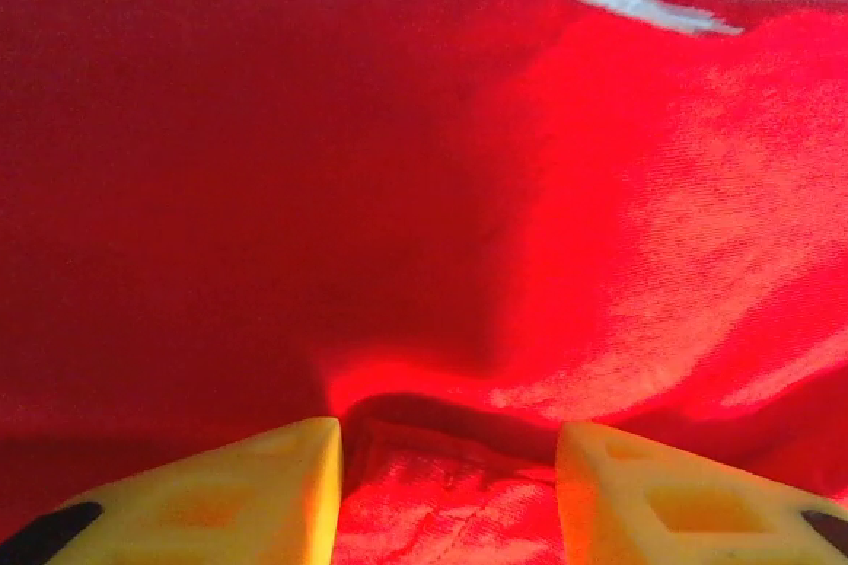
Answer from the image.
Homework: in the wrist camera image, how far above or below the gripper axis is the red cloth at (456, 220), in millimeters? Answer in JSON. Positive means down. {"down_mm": -31}
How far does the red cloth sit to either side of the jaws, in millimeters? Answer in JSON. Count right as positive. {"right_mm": 1}
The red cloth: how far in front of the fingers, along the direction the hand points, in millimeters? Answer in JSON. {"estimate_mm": 22}
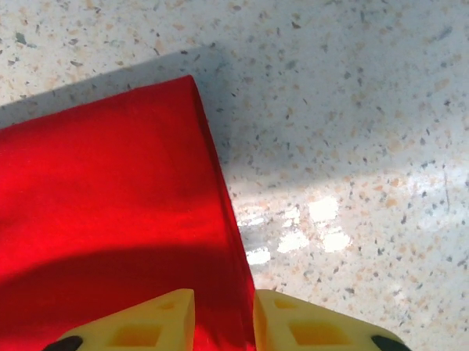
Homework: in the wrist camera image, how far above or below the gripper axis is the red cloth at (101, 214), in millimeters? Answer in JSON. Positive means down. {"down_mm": -10}
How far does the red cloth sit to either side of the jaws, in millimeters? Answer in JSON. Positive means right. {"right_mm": -48}
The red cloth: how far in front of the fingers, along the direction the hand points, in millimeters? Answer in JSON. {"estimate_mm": 36}
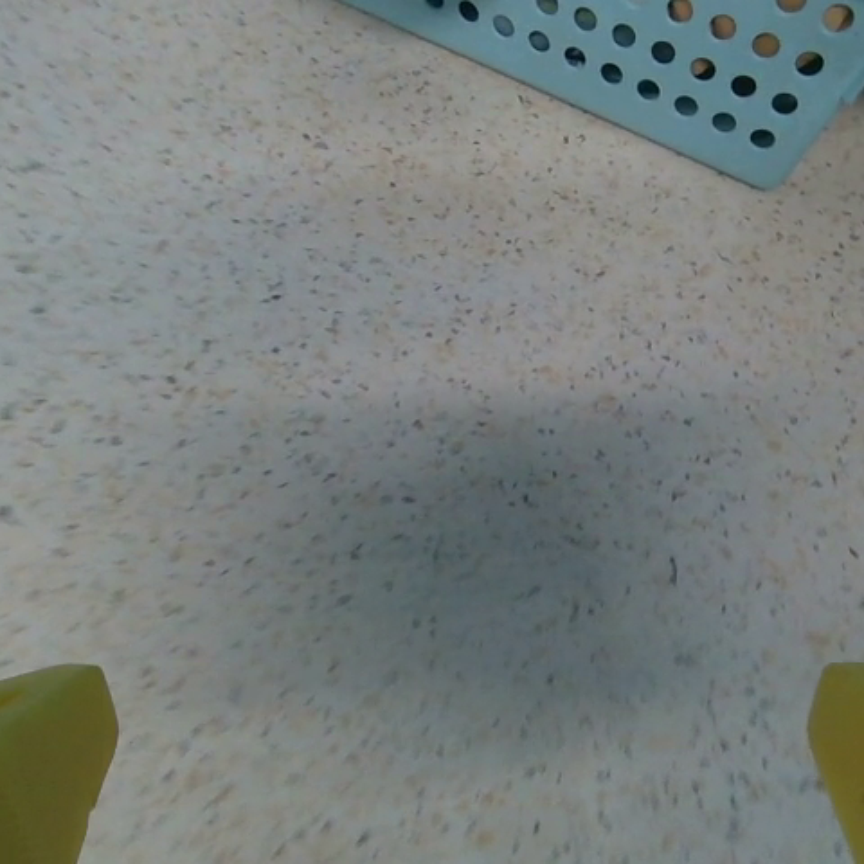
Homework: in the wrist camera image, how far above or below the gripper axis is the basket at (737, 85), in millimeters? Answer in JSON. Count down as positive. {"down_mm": -75}
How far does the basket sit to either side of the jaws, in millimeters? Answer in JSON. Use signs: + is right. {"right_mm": 96}
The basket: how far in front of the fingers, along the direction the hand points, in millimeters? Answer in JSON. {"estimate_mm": 200}
